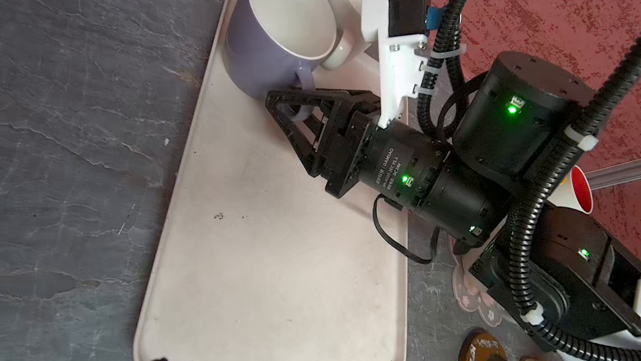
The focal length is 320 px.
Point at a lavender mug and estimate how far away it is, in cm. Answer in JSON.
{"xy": [290, 11], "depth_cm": 29.9}
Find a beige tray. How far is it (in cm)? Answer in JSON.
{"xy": [274, 308], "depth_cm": 29.3}
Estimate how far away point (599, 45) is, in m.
0.53
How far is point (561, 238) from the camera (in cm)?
20.1
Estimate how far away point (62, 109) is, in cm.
23.9
